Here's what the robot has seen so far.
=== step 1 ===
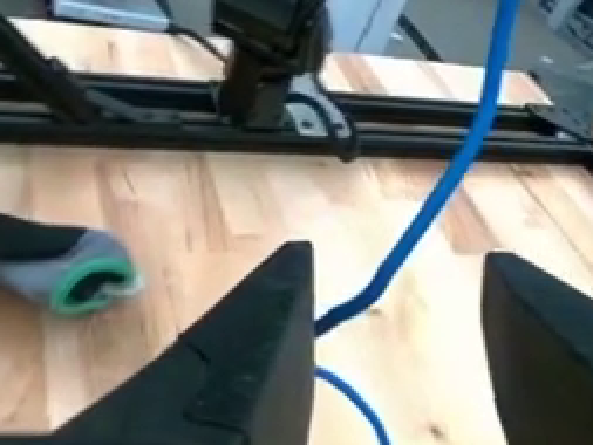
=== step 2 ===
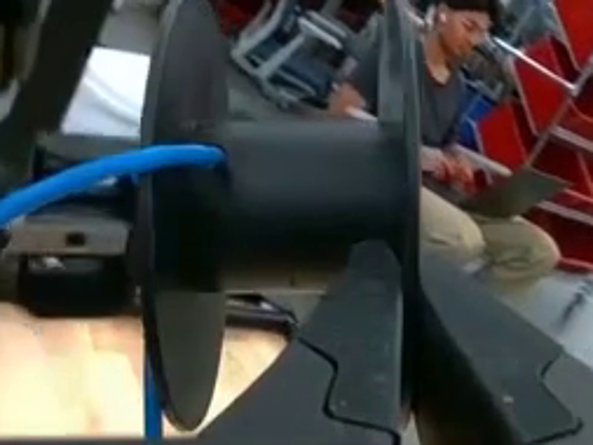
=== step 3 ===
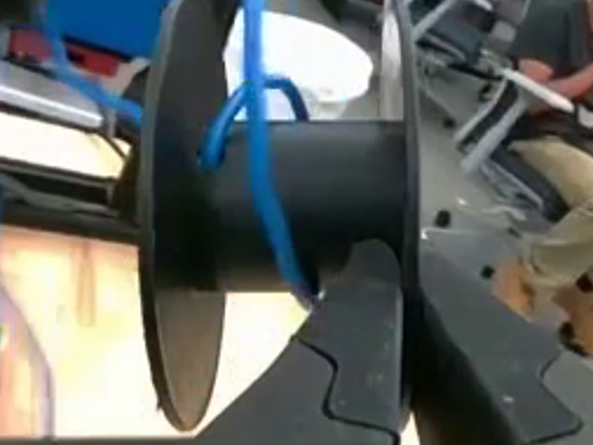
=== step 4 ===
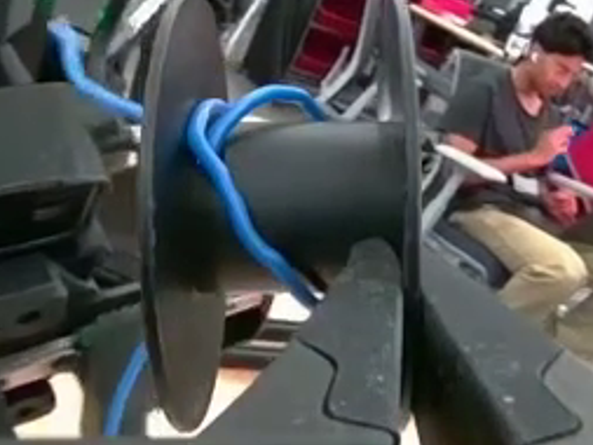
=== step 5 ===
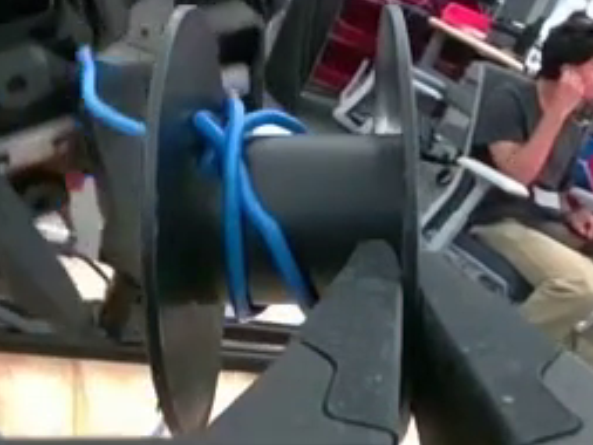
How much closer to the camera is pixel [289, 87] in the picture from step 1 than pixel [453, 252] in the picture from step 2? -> 157.0 cm
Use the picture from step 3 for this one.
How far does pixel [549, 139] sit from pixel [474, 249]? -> 58.3 cm
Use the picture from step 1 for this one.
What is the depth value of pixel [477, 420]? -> 47.8 cm
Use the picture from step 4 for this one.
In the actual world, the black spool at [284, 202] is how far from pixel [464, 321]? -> 4.4 cm
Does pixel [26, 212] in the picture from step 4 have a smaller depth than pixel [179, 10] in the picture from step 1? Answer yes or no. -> yes
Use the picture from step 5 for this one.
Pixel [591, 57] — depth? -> 244.7 cm
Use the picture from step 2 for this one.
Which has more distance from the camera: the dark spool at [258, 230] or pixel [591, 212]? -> pixel [591, 212]
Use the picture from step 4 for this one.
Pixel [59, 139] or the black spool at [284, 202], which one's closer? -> the black spool at [284, 202]
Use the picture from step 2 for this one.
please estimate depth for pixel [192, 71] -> 12.3 cm
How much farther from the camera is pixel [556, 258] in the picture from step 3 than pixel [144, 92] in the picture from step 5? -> 192.9 cm
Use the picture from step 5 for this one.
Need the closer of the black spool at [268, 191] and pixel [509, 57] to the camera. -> the black spool at [268, 191]
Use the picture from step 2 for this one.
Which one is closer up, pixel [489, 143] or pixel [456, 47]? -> pixel [456, 47]
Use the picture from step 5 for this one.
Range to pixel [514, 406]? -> 6.5 cm
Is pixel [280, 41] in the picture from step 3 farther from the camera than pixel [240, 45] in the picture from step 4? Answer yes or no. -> no
